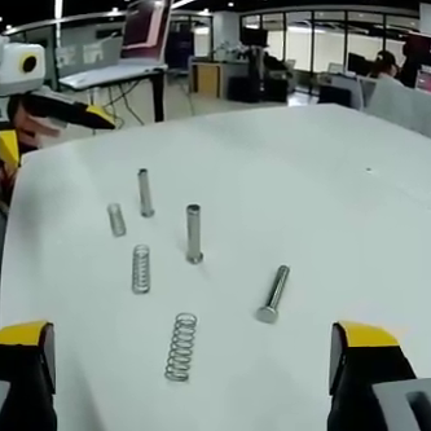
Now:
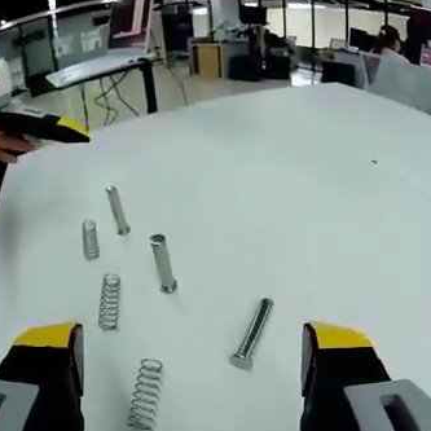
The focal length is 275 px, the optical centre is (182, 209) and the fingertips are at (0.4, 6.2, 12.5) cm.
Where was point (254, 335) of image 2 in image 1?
[276, 293]
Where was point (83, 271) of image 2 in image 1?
[111, 246]
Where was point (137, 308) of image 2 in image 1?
[167, 276]
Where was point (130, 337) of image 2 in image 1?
[161, 299]
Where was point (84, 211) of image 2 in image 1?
[107, 197]
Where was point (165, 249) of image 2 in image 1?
[198, 219]
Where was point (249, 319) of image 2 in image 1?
[269, 283]
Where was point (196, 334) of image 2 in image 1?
[223, 295]
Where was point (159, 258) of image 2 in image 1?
[192, 227]
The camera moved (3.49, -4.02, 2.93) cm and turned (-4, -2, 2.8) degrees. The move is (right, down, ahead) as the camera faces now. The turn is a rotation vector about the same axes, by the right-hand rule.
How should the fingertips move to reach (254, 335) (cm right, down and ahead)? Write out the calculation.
In image 1: (276, 293)
Lens distortion: too large to triangulate
Depth by eye ~ 17.8 cm
Right of the camera ~ 5.1 cm
Down from the camera ~ 9.1 cm
Offset = (right, down, depth) - fingertips = (5.1, 9.1, 17.8) - (0.4, 6.2, 12.5) = (4.7, 2.9, 5.3) cm
Between the fingers? no
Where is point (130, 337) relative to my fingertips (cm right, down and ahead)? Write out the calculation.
In image 1: (161, 299)
Lens distortion: too large to triangulate
Depth by eye ~ 19.5 cm
Right of the camera ~ -4.1 cm
Down from the camera ~ 10.0 cm
Offset = (right, down, depth) - fingertips = (-4.1, 10.0, 19.5) - (0.4, 6.2, 12.5) = (-4.5, 3.8, 7.0) cm
Between the fingers? no
